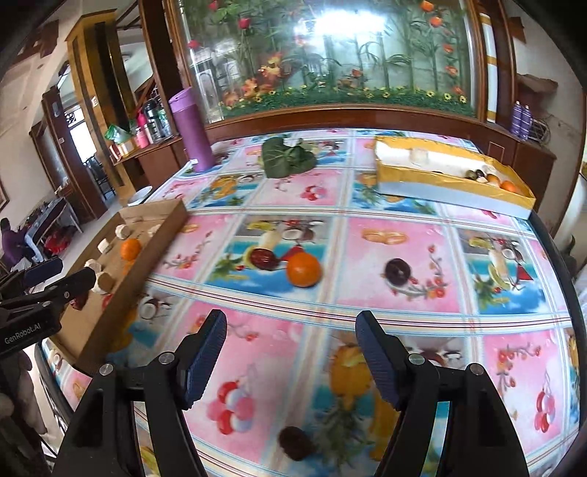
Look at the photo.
Operator: What horizontal direction, left or right, takes the dark round fruit seen at x=398, y=272 to the orange seen at x=304, y=269 in this picture?
Robot: left
Operator: Keeping the orange seen at x=304, y=269 where it is, which way must the yellow-rimmed box seen at x=435, y=176 be moved to reach it, right or left?
Robot: left
Operator: The orange seen at x=304, y=269 narrower than 7.5 cm? Yes or no?
Robot: yes
Operator: To get the dark round fruit seen at x=398, y=272 onto the yellow-rimmed box seen at x=435, y=176, is the required image direction down or up?
Robot: up
